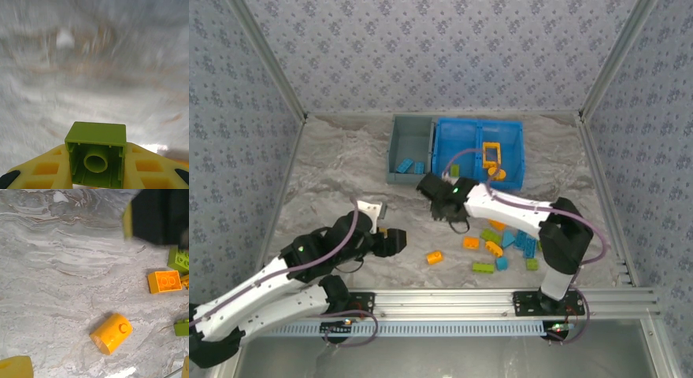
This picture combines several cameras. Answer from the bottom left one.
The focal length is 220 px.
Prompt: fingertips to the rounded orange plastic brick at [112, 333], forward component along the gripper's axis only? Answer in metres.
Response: 0.147 m

